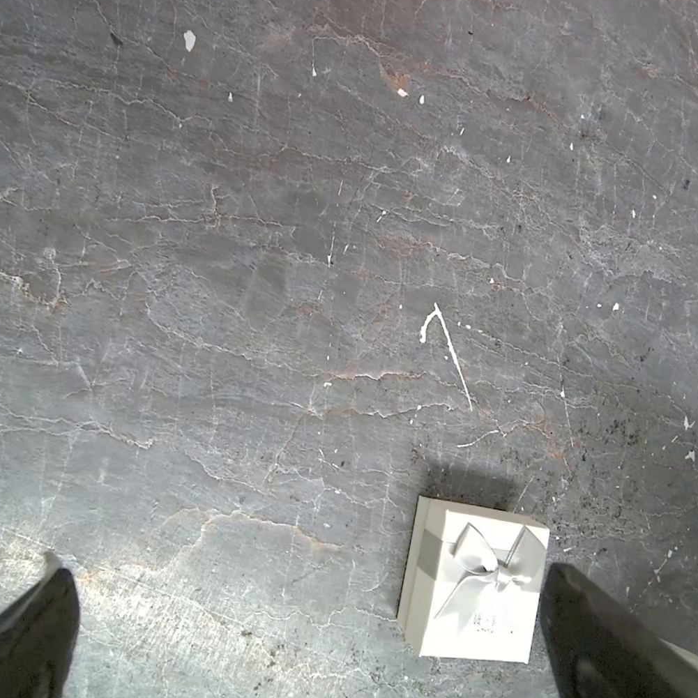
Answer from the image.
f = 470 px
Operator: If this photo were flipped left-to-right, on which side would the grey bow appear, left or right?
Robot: Left.
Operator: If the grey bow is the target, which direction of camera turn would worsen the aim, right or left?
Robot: Left.
